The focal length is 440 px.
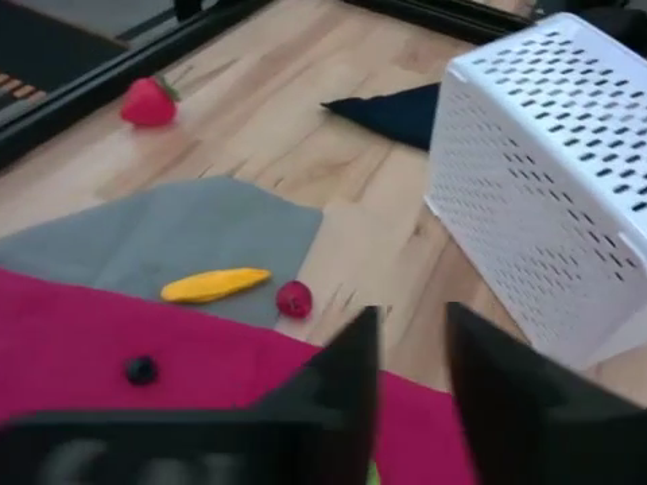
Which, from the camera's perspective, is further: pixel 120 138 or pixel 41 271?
pixel 120 138

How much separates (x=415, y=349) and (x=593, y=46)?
208 millimetres

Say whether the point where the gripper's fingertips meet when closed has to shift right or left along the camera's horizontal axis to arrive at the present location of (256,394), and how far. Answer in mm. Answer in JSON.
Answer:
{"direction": "left", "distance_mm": 57}

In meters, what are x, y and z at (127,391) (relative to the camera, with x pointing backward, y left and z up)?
(-0.238, 0.102, -0.078)

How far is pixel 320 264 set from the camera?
30.7cm

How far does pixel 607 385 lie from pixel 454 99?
8.01 inches

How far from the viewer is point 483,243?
28.7 cm

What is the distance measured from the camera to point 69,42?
2.050m

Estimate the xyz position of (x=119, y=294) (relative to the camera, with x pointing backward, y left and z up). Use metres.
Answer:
(-0.272, 0.120, -0.031)

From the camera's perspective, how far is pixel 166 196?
0.323m

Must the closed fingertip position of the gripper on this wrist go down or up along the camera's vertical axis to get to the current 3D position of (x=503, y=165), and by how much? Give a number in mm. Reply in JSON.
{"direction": "up", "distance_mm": 64}

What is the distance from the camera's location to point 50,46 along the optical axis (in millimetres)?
2015

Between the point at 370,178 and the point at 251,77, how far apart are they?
180 mm

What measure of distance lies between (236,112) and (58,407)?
0.278 meters

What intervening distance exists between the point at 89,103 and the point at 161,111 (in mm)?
65

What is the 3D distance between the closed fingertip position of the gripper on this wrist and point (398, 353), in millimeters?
169

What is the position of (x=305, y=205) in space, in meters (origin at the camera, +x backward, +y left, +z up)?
(-0.343, 0.013, 0.029)

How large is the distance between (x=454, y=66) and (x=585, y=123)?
8.3 cm

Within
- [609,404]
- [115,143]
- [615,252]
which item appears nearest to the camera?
[609,404]

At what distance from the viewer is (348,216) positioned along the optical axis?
337 millimetres

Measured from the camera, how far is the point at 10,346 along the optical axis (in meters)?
0.245

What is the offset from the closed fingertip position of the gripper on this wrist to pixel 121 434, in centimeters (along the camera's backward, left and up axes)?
(7.1, 3.8, 0.5)

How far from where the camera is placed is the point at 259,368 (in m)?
0.250

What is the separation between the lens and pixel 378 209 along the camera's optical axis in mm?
343

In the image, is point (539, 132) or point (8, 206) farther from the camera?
point (8, 206)

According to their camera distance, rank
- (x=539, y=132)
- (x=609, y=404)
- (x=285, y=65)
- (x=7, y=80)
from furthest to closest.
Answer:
1. (x=7, y=80)
2. (x=285, y=65)
3. (x=539, y=132)
4. (x=609, y=404)
